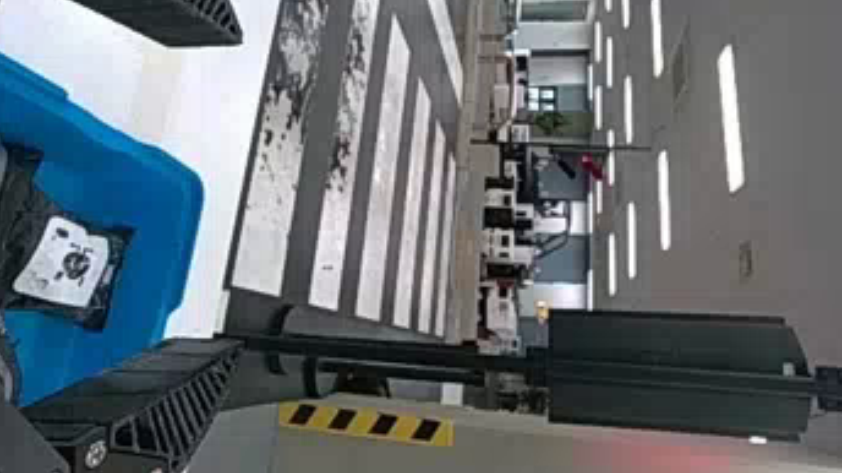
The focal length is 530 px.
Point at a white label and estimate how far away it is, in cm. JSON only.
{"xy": [64, 270], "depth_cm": 37.4}
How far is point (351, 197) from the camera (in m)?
3.263
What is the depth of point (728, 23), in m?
4.714
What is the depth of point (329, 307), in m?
2.967
